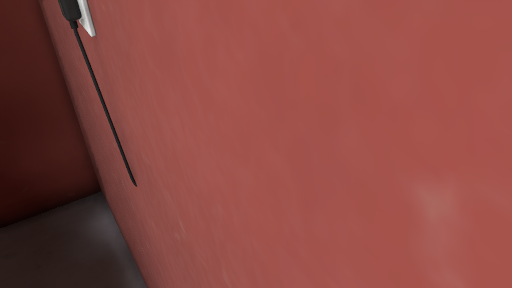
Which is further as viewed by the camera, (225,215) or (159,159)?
(159,159)

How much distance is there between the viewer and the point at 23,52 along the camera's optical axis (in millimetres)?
1579

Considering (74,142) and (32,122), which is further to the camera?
(74,142)

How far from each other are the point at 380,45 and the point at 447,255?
0.078m

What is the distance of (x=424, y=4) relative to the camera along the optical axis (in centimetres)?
14.2

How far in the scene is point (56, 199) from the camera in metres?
1.874

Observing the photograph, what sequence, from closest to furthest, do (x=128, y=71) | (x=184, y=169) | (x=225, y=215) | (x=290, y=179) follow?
(x=290, y=179), (x=225, y=215), (x=184, y=169), (x=128, y=71)

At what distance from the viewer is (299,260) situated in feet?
0.976

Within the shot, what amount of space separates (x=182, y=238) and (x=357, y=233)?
45.0 centimetres

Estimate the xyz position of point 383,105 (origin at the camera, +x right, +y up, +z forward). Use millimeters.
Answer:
(46, 14, 175)

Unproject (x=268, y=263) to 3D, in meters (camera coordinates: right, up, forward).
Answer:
(0.009, -0.087, 0.353)

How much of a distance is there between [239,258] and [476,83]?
31.7 centimetres

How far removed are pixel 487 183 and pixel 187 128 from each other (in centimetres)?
31.5

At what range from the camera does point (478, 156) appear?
143mm

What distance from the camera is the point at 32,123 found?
169.7 centimetres

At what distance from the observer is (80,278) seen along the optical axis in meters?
1.571

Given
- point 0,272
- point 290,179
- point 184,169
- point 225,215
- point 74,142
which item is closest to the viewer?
point 290,179

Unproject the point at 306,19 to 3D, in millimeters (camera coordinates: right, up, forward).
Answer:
(21, 52, 201)

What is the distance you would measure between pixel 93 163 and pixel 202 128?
5.046 ft

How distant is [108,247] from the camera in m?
1.681

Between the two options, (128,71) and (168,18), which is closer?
(168,18)

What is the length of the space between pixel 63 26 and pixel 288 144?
1.003 meters

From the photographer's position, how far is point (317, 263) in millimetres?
275
